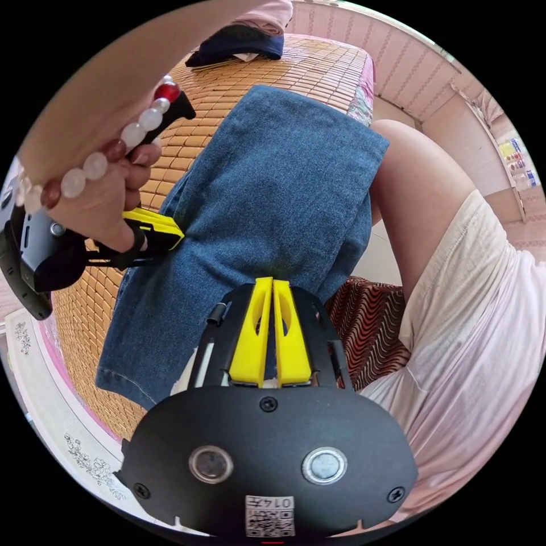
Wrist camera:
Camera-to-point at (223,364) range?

6.2 cm

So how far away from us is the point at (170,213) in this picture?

20.8 cm

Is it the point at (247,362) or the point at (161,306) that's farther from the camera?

The point at (161,306)

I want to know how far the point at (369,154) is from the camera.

17.3 cm

